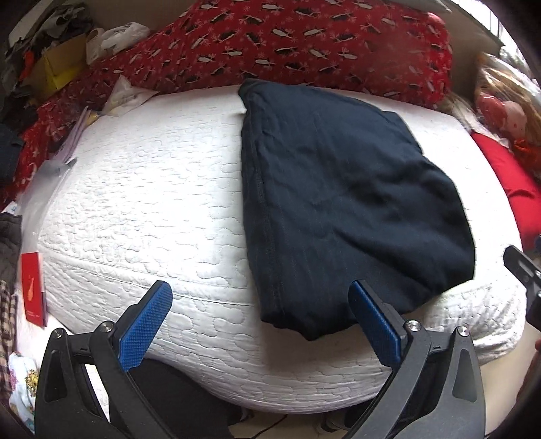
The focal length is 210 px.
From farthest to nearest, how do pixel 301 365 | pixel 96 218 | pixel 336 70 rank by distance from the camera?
1. pixel 336 70
2. pixel 96 218
3. pixel 301 365

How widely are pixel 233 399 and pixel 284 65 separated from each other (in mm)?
612

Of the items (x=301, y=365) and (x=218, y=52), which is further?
(x=218, y=52)

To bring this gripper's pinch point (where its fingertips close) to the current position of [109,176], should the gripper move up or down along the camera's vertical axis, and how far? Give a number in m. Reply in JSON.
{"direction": "up", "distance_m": 0.116}

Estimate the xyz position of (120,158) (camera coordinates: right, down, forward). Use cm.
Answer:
(-26.4, -11.9, 31.0)

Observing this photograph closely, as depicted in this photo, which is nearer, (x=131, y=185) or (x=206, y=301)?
(x=206, y=301)

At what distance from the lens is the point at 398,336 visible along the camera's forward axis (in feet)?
0.202

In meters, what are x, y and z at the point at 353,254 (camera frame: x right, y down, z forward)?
(0.067, 0.023, 0.143)

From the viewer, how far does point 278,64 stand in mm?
398

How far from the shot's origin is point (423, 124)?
1.150 feet

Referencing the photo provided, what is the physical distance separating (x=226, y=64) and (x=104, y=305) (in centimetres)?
56.2

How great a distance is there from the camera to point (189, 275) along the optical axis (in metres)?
0.197

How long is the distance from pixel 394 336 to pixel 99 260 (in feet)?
1.029

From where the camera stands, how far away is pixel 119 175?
11.27 inches

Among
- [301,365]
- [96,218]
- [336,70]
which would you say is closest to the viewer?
[301,365]

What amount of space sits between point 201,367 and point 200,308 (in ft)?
0.201

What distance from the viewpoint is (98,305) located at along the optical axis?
0.614ft

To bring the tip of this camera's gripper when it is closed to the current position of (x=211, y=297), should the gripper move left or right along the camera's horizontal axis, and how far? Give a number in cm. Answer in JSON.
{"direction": "left", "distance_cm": 4.8}

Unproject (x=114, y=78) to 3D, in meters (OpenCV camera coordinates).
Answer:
(-0.481, -0.468, 0.424)

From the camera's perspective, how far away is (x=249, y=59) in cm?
39.8

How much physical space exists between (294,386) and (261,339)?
57 mm

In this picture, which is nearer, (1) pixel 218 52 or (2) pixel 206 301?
(2) pixel 206 301

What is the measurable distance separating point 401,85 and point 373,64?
9.9 centimetres

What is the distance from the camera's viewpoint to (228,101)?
38.7 centimetres

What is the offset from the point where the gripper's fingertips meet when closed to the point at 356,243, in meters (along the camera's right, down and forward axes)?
(0.071, -0.019, 0.015)

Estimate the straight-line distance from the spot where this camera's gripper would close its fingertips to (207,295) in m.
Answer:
0.083

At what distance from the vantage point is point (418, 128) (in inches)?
13.47
